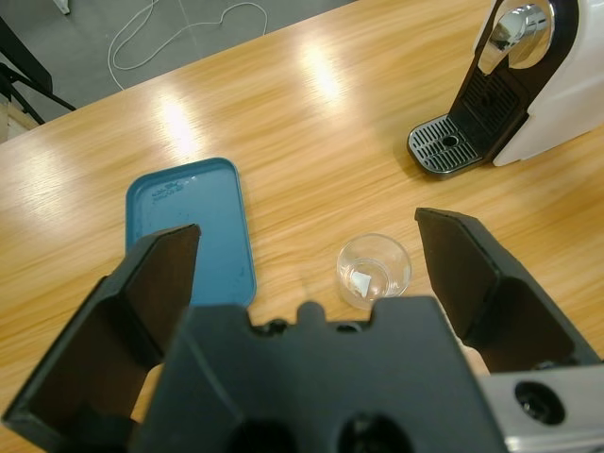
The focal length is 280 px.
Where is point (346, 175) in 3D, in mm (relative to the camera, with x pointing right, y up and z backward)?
(56, 101, -404)

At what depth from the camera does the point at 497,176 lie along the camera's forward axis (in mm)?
380

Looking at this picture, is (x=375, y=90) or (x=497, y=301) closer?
(x=497, y=301)

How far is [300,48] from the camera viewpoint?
1.622 ft

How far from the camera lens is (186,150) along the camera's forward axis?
17.55 inches

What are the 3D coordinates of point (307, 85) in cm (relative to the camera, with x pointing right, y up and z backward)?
(-0.2, 26.5, -46.5)

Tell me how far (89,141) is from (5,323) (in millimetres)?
307

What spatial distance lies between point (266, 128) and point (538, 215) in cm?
40.0

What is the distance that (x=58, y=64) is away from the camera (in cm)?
170.1

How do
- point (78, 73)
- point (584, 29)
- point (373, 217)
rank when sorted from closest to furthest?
point (584, 29) < point (373, 217) < point (78, 73)

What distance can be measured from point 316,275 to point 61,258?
0.374 m

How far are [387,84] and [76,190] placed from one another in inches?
20.66

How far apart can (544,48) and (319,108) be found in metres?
0.289

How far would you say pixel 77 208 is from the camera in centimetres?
43.1

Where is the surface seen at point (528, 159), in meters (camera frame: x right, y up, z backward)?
(0.305, 0.117, -0.383)

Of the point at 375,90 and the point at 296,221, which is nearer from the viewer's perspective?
the point at 296,221

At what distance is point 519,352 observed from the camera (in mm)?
73

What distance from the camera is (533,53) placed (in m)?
0.239

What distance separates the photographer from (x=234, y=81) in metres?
0.484

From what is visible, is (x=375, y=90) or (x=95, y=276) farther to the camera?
(x=375, y=90)

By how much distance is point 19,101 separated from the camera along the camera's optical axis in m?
0.962

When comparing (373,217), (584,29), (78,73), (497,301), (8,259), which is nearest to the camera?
(497,301)

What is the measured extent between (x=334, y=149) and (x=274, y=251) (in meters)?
0.179
